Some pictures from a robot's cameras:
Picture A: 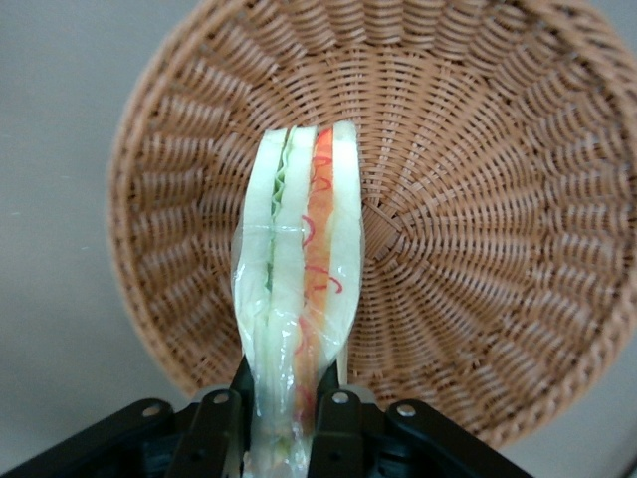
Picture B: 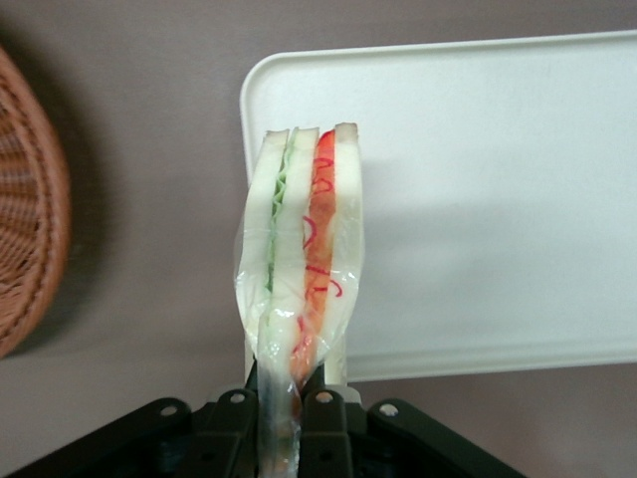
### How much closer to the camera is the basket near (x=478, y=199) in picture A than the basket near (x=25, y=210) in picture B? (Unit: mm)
58 millimetres

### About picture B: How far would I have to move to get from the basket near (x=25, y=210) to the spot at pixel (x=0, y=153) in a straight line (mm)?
43 millimetres

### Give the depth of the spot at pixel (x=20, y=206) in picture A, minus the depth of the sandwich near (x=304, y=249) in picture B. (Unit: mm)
121 millimetres

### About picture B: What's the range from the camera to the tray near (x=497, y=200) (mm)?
309 millimetres

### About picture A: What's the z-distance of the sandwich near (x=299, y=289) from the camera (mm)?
140 millimetres

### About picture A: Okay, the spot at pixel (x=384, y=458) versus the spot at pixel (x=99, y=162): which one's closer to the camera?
the spot at pixel (x=384, y=458)

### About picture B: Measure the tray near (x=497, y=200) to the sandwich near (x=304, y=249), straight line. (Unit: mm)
220 millimetres

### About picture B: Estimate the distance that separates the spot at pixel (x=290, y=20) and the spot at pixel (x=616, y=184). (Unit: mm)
285 millimetres

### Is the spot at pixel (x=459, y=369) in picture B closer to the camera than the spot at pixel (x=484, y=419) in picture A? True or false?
false

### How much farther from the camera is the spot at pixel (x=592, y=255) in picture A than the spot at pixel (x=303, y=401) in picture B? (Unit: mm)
95 millimetres

